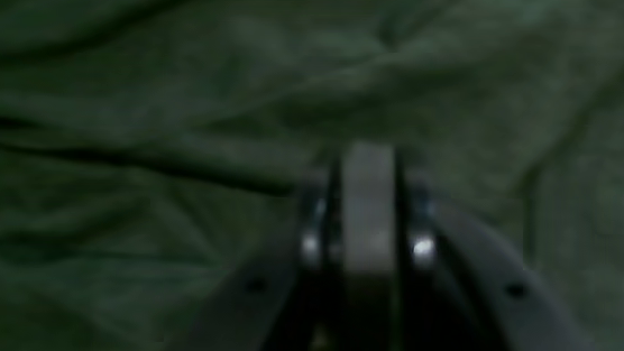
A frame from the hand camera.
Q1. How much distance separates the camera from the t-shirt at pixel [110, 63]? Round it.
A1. 22 cm.

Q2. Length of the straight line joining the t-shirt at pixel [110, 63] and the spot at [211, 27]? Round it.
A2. 4 cm.

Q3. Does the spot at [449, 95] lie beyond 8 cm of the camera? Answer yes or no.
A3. Yes.

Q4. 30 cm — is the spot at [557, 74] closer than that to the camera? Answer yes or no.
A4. Yes.

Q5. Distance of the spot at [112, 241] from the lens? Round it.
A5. 22 cm.

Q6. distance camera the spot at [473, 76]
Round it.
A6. 19 cm.

